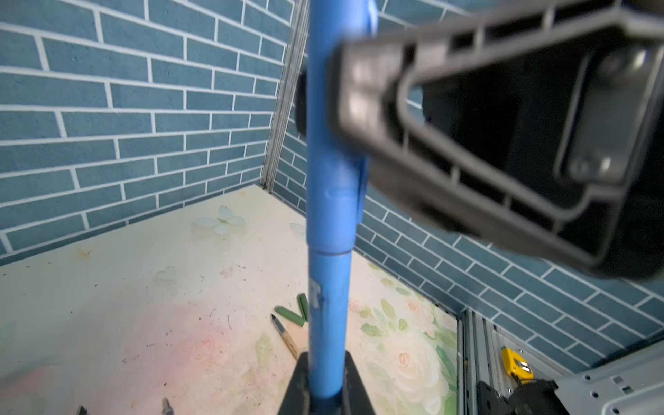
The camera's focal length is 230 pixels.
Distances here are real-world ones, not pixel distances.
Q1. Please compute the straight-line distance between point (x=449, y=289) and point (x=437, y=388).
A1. ~10.8 in

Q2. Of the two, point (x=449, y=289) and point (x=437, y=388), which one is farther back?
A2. Point (x=449, y=289) is the more distant one.

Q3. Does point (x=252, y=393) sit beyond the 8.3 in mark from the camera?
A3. yes

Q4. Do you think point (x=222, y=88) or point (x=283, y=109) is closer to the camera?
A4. Point (x=222, y=88) is in front.

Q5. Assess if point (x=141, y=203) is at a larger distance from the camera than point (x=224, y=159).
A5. no

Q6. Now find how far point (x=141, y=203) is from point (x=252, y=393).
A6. 15.9 in

